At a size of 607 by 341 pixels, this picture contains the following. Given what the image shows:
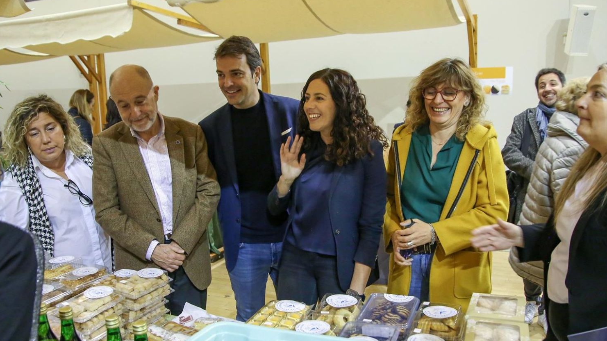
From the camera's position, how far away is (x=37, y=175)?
2.15 meters

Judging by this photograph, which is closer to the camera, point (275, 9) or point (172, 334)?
point (172, 334)

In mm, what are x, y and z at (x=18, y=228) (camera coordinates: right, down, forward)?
(-522, 107, 857)

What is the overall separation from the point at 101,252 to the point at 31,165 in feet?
1.68

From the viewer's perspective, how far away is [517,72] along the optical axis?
16.6ft

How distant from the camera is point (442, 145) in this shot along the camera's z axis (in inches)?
79.6

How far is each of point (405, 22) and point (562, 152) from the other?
5.55 feet

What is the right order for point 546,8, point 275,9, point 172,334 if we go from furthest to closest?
point 546,8, point 275,9, point 172,334

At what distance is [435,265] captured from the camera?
198 centimetres

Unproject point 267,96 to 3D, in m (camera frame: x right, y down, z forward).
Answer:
(-0.18, -0.37, 2.35)

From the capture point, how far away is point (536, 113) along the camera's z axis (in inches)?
154

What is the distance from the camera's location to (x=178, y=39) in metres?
4.46

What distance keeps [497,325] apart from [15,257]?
120 centimetres

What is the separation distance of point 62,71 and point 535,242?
311 inches

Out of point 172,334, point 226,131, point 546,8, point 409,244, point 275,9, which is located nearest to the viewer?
point 172,334

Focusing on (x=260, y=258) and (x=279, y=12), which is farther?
(x=279, y=12)

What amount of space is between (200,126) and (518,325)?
1664mm

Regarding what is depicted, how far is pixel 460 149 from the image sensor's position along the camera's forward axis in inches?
77.3

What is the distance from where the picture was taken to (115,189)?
82.3 inches

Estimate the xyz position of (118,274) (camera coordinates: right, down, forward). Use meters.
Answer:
(-0.69, 0.39, 1.73)

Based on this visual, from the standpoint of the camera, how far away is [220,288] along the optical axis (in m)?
4.14

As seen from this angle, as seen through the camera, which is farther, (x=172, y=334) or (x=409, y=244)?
(x=409, y=244)

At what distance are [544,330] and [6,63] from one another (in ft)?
19.4
